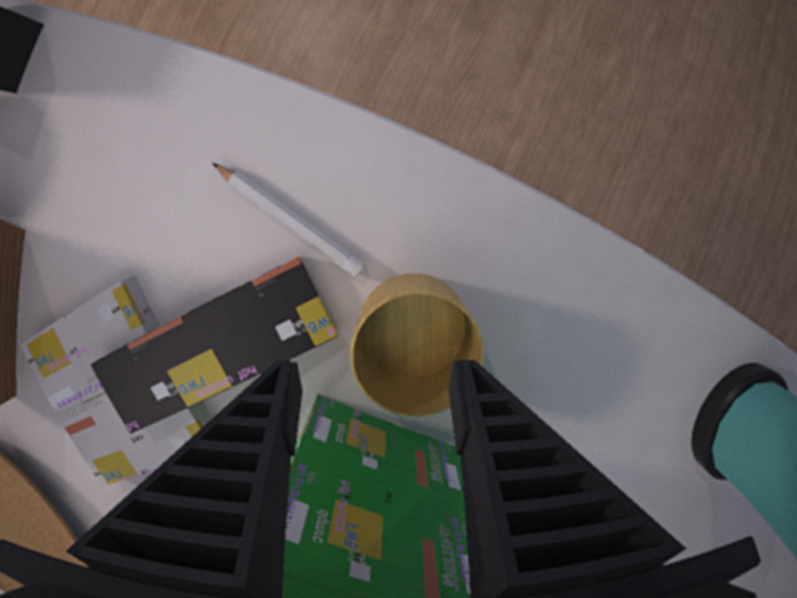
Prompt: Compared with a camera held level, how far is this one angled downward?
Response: 77 deg

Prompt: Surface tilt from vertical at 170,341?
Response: 80 deg

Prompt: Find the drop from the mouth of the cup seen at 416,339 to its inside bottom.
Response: 4.7 centimetres

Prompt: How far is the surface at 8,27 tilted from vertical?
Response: 0 deg

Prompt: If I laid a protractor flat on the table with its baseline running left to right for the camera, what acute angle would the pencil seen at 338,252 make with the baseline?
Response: 37 deg

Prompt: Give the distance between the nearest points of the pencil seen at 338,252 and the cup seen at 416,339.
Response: 1.2 centimetres

